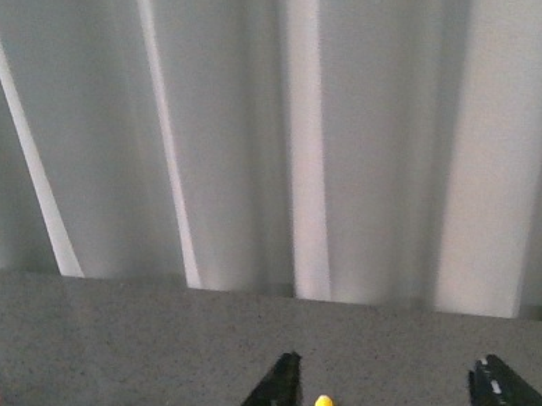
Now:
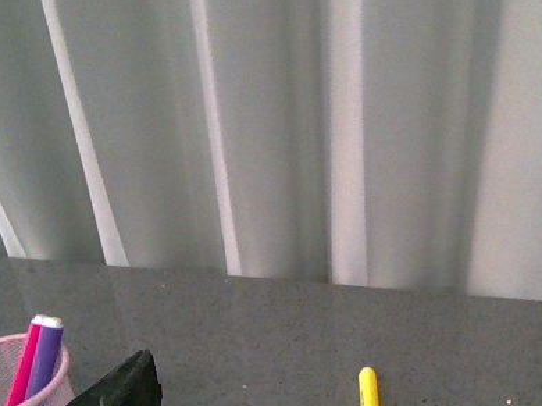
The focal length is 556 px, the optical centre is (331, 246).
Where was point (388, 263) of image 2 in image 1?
[353, 276]
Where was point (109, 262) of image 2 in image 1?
[63, 272]
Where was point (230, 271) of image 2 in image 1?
[189, 283]
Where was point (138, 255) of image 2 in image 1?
[93, 265]
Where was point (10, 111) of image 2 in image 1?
out of view
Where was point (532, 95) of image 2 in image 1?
[501, 110]
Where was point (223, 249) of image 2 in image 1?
[182, 259]
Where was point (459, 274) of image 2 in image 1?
[426, 288]
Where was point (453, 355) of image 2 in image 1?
[415, 379]
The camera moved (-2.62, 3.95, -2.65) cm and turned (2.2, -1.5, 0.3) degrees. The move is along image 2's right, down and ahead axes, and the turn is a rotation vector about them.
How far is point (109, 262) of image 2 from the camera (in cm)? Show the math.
Match in image 1: (63, 272)
Lens distortion: small
With the camera's turn undone = (63, 272) rotated by (-2.2, 1.5, -0.3) degrees = (80, 294)
Shift in y = 294 - 262 = 32 px
Pixels from centre = 294 - 246 = 48 px
Depth = (focal length * move down - pixels from centre * move ahead) / shift = (556 * 3.95 - 48 * (-2.65)) / 32 = (2196.2 - (-127.2)) / 32 = 2323.4 / 32 = 72.6 cm
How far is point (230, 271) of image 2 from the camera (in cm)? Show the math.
Match in image 1: (189, 283)
Lens distortion: small
With the camera's turn undone = (189, 283) rotated by (-2.2, 1.5, -0.3) degrees = (204, 305)
Shift in y = 305 - 271 = 34 px
Pixels from centre = 305 - 246 = 59 px
Depth = (focal length * move down - pixels from centre * move ahead) / shift = (556 * 3.95 - 59 * (-2.65)) / 34 = (2196.2 - (-156.35)) / 34 = 2352.55 / 34 = 69.2 cm
